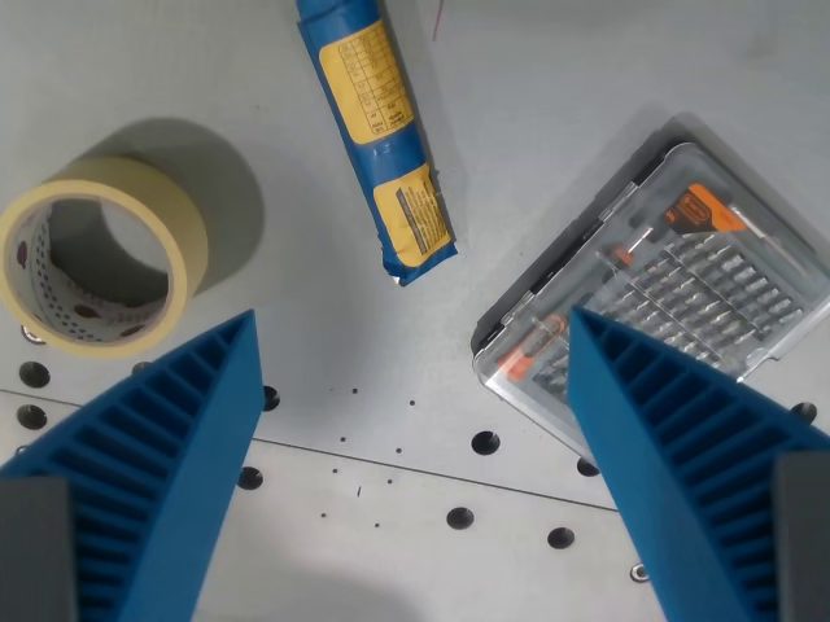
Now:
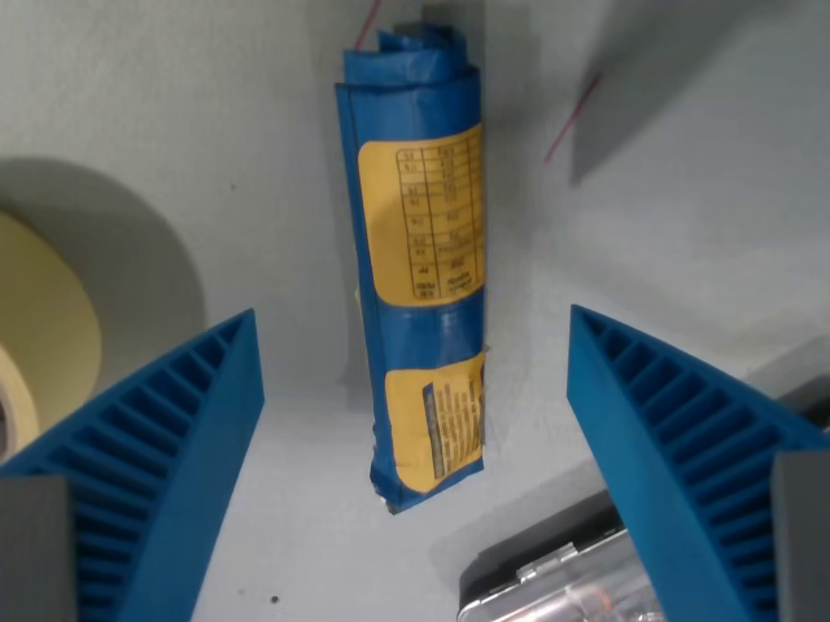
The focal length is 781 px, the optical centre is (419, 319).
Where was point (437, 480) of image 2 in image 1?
[424, 255]
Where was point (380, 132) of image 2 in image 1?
[326, 40]
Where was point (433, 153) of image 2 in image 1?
[357, 41]
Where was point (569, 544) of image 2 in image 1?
[528, 291]
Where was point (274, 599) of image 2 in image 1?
[354, 390]
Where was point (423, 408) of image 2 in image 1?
[400, 207]
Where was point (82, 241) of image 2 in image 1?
[180, 166]
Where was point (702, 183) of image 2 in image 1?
[530, 25]
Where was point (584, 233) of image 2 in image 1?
[471, 78]
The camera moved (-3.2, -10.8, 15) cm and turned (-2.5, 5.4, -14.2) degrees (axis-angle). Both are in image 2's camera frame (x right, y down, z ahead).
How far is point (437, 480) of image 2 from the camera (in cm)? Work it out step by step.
Same point in image 1: (424, 255)
Lens distortion: small
Without the rotation = (424, 255) rotated by (2.5, -5.4, 14.2) degrees = (371, 215)
Disparity in y = 215 − 480 = -265 px
Pixels from centre = 215 − 319 = -104 px
Depth = (focal length × move down − pixels from centre × move ahead) ÷ disparity = (781 × (-10.8) − (-104) × 15) ÷ (-265) = (-8434.8 − (-1560)) ÷ (-265) = -6874.8 ÷ (-265) = 25.9 cm
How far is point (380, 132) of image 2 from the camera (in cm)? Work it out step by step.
Same point in image 1: (326, 40)
Lens distortion: small
Without the rotation = (326, 40) rotated by (2.5, -5.4, 14.2) degrees = (327, -26)
Disparity in y = -26 − 132 = -158 px
Pixels from centre = -26 − 319 = -345 px
Depth = (focal length × move down − pixels from centre × move ahead) ÷ disparity = (781 × (-10.8) − (-345) × 15) ÷ (-158) = (-8434.8 − (-5175)) ÷ (-158) = -3259.8 ÷ (-158) = 20.6 cm
